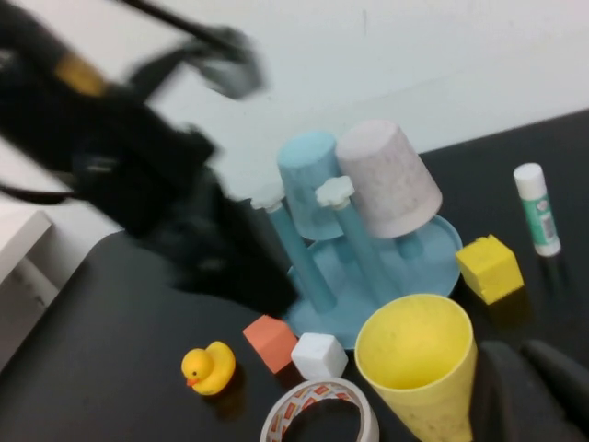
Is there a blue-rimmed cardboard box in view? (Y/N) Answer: N
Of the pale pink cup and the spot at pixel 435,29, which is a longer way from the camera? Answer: the spot at pixel 435,29
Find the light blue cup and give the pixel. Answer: 311,180
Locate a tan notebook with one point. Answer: I don't see any tan notebook in this image.
